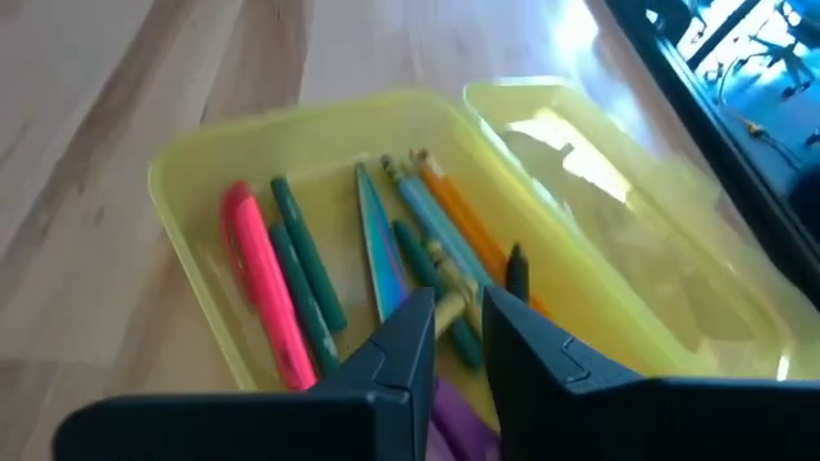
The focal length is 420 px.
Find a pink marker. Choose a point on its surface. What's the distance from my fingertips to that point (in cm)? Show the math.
Where the fingertips would meet: at (458, 303), depth ~ 10.9 cm
Pink marker: at (263, 301), depth ~ 15.2 cm
Ahead = object depth - fingertip depth = 15.2 - 10.9 = 4.3 cm
Right of the fingertips ~ -6.7 cm
Down from the fingertips ~ 0.7 cm
Straight-line distance = sqrt(ahead**2 + right**2 + down**2) = sqrt(4.3**2 + (-6.7)**2 + 0.7**2) = 8.0 cm
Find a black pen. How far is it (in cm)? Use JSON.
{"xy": [515, 268], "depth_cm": 18.4}
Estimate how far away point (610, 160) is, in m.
0.293
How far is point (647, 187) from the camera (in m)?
0.288
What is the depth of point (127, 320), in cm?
14.3
